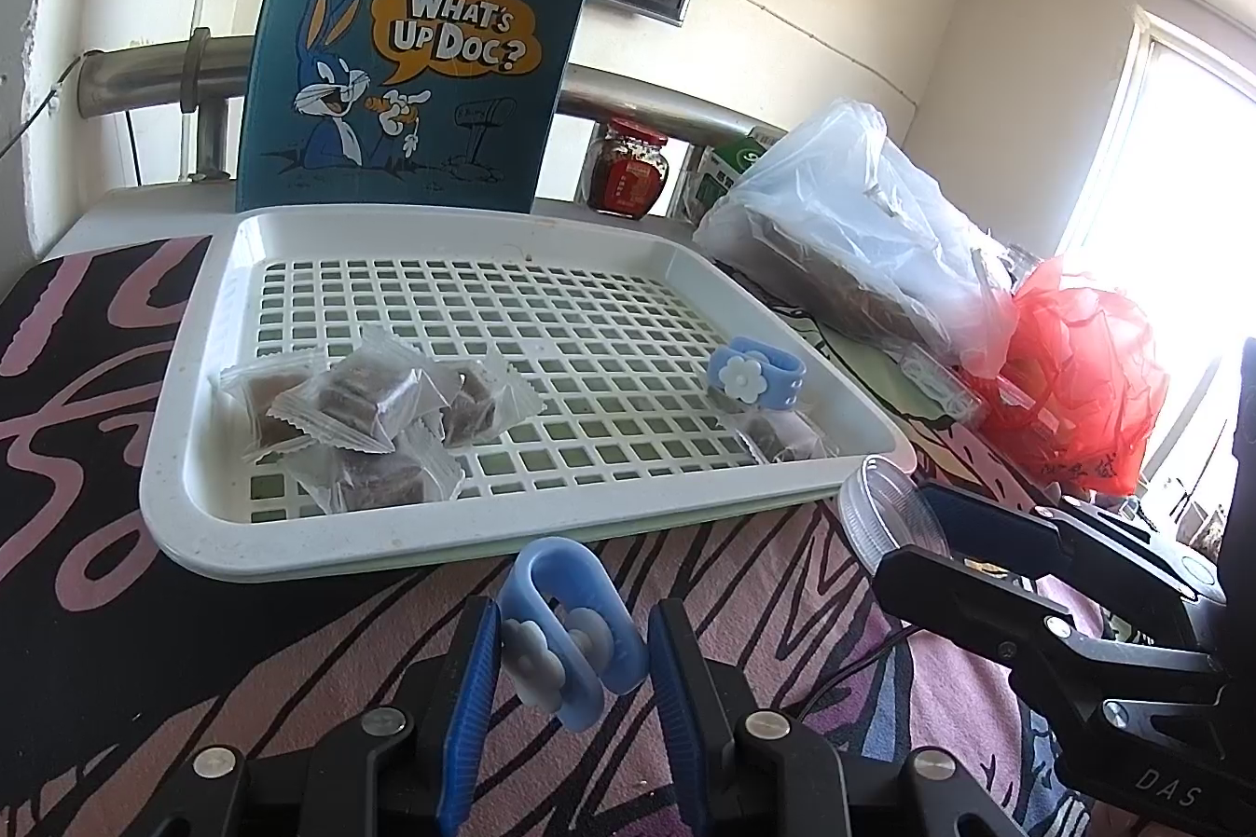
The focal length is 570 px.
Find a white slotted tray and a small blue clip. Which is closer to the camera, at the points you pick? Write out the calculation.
White slotted tray: at (610, 318), depth ≈ 32.0 cm
Small blue clip: at (754, 373), depth ≈ 24.0 cm
Comparison: 24.0 < 32.0
Closer to the camera: small blue clip
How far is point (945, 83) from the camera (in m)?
1.683
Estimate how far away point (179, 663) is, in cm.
12.3
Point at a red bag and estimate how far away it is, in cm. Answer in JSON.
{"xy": [1055, 435], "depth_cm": 35.5}
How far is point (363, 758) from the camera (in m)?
0.070
